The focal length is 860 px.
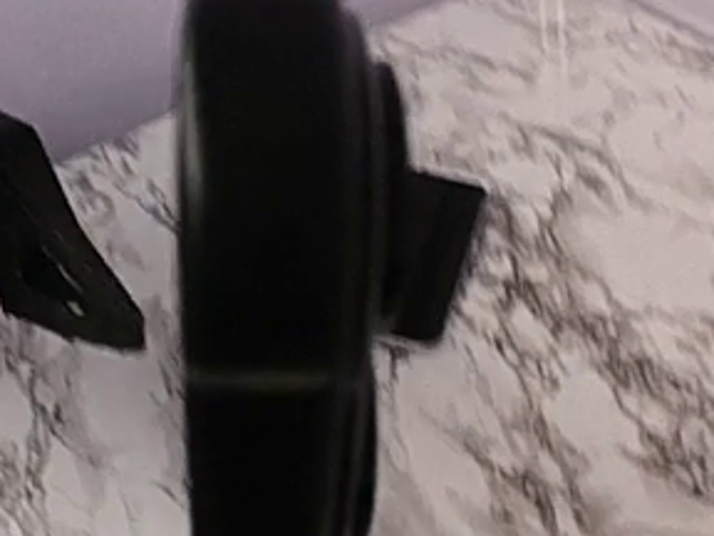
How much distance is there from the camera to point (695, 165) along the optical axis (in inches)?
22.73

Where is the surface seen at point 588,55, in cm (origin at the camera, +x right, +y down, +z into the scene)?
(20.1, -17.8, 70.0)

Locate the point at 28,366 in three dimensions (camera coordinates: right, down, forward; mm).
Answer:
(-213, 65, 526)

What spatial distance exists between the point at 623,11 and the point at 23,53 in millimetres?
543

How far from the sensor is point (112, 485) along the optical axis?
1.470 ft

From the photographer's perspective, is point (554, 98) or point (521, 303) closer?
point (521, 303)

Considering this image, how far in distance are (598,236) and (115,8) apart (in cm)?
45.0

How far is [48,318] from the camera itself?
0.247 m

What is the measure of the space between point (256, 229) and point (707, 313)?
486 millimetres

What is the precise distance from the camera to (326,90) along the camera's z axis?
0.139ft

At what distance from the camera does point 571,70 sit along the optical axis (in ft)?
2.251

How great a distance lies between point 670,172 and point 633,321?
0.145m

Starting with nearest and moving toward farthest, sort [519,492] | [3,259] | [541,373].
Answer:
[3,259], [519,492], [541,373]

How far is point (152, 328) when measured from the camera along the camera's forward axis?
53.6 centimetres

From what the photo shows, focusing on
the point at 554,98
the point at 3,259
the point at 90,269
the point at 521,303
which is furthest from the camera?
the point at 554,98

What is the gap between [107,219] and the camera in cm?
63.1

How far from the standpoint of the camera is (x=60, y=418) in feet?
1.604

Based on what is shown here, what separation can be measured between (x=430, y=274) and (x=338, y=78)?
48.2 cm

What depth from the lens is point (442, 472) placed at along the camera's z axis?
16.89 inches

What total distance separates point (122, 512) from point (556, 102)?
441 millimetres

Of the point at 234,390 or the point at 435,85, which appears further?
the point at 435,85

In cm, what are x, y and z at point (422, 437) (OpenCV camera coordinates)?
(3.6, 8.9, 44.8)

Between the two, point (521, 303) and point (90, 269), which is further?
point (521, 303)
